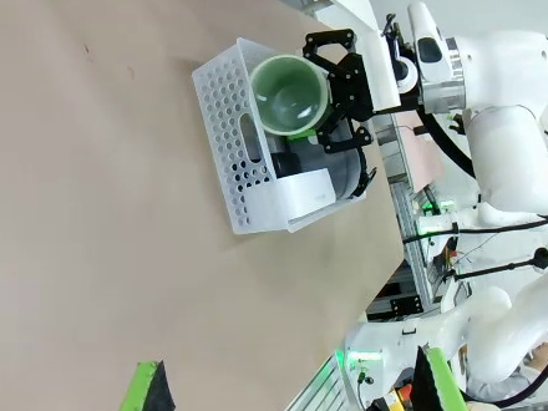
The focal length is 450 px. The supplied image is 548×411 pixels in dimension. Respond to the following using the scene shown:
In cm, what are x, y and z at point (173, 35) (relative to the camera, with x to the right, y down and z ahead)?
(-11.1, -19.3, 47.7)

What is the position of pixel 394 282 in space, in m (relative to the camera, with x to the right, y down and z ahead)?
(0.608, 0.381, 2.203)

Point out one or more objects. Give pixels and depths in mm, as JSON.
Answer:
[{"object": "bare counter", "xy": [8, 173], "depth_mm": 279}]

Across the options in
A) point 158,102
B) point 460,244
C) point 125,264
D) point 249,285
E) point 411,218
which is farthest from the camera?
point 460,244

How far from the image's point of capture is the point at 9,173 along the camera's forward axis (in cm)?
28.0

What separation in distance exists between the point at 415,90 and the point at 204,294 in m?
0.307

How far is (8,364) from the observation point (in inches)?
9.75

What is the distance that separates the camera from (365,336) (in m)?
1.003

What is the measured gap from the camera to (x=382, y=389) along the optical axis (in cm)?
98.2

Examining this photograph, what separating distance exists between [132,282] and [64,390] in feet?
0.363

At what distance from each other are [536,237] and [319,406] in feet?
7.112

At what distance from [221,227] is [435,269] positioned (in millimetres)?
1779

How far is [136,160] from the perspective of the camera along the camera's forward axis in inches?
15.53

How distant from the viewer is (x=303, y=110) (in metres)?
0.520

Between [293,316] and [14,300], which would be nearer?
[14,300]

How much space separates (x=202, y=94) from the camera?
491 mm

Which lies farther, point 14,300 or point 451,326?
point 451,326

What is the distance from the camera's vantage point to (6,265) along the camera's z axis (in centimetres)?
26.5
